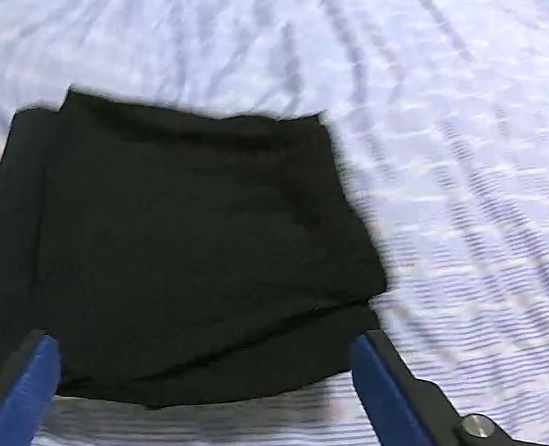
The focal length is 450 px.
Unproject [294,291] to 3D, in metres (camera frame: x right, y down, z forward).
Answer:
(0.015, 0.051, 0.329)

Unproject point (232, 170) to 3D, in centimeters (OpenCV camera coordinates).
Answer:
(-3.8, -4.8, 40.1)

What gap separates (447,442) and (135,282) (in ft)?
0.93

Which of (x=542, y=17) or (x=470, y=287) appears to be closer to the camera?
(x=470, y=287)

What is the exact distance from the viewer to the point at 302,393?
37.5 centimetres

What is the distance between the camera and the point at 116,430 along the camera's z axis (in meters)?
0.33

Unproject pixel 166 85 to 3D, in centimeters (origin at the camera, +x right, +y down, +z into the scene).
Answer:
(-14.5, -19.0, 57.6)

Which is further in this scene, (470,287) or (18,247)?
(470,287)

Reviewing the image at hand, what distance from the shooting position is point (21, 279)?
311 millimetres

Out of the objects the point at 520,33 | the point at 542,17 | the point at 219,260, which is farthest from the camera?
the point at 542,17

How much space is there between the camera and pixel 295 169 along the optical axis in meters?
0.41

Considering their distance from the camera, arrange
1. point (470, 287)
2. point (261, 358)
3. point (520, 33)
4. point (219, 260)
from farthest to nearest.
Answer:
1. point (520, 33)
2. point (470, 287)
3. point (219, 260)
4. point (261, 358)

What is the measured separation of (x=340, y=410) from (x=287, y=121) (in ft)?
0.93

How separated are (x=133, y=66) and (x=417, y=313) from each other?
490 millimetres

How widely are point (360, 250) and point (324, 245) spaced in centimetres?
3.0

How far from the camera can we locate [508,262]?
49.6 cm

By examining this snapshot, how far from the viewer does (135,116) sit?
0.41 metres

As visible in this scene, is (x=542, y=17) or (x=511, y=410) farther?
(x=542, y=17)

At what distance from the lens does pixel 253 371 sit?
0.915 ft

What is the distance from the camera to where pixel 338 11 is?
80.6 centimetres

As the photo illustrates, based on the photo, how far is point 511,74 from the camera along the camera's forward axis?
2.549ft

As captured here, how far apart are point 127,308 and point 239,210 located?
12.8cm

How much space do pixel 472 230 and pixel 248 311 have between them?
34.1 cm
